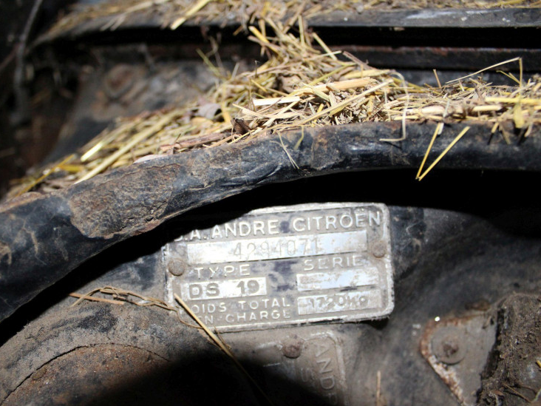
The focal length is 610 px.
From the viewpoint of this shot, is the metal identification plate @ (285, 268) under 10 centimeters away? True or false?
Answer: False.
Give me the direct distance from the bolt head @ (448, 345) to the piece of straw @ (430, 146). [centimetres] Leave out the unit.
Answer: 8.8
Which is the closer of the two, the bolt head @ (448, 345) or the piece of straw @ (430, 146)?
Answer: piece of straw
From the camera's point of view, is the spot at (156, 268) or the spot at (431, 117) farther away?
Answer: spot at (156, 268)
Camera-to-spot at (410, 48) range in centimetres? Leave out the unit.
Answer: 23.9
The spot at (152, 55) is how far from the metal identification plate @ (285, 268) in centimetres? Leave out the unit.
Answer: 14.5
How far away from the viewer does the spot at (152, 55) sit in centimetres? Leave out the unit.
Answer: 30.4
